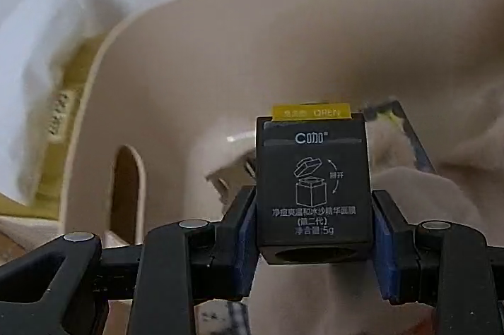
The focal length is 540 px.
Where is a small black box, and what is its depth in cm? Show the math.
Position in the image: (315, 194)
Edges: (310, 120), (316, 262)
Size in pixels = sqrt((316 - 310)^2 + (262 - 120)^2) = 142 px
True size ≈ 3.7 cm
Depth = focal length * true size / size in pixels = 540 * 3.7 / 142 = 14.1 cm
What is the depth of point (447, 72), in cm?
29.5
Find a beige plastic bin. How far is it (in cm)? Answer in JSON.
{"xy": [417, 25], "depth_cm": 27.7}
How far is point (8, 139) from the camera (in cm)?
25.3
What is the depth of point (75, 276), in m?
0.084
